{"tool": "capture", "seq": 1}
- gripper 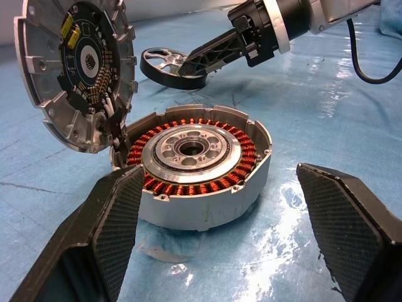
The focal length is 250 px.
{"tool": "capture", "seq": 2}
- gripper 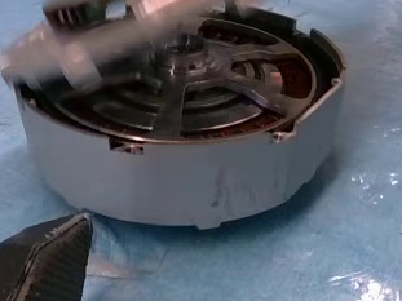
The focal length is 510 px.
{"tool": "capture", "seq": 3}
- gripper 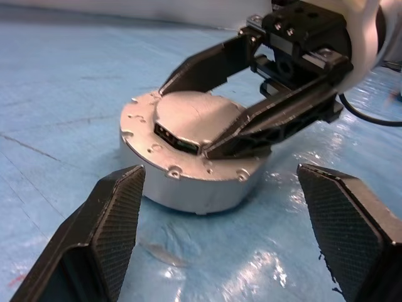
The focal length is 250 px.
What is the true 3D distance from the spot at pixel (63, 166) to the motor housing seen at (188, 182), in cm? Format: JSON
{"result_cm": 8.0}

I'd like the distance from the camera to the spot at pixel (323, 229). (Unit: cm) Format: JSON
{"result_cm": 8.6}

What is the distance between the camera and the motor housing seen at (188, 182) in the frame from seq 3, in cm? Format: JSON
{"result_cm": 11.6}

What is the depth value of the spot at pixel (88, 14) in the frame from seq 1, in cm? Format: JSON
{"result_cm": 11.5}

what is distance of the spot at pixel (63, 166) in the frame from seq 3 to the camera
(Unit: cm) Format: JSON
{"result_cm": 14.4}

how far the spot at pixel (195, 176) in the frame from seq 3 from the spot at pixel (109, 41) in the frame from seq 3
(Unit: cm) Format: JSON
{"result_cm": 34.4}

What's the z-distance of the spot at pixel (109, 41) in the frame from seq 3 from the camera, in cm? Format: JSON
{"result_cm": 37.4}

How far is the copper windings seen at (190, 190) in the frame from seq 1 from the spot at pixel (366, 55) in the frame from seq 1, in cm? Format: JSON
{"result_cm": 40.6}

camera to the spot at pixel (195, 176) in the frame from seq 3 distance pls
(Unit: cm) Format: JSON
{"result_cm": 11.6}

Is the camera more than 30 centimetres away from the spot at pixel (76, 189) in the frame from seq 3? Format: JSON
{"result": false}

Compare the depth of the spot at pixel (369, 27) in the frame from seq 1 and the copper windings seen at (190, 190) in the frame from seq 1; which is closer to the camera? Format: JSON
{"result": "copper windings seen at (190, 190) in the frame from seq 1"}

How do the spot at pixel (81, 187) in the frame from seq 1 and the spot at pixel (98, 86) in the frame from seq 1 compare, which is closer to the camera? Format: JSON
{"result": "spot at pixel (98, 86) in the frame from seq 1"}

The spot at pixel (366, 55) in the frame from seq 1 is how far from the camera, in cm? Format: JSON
{"result_cm": 38.0}

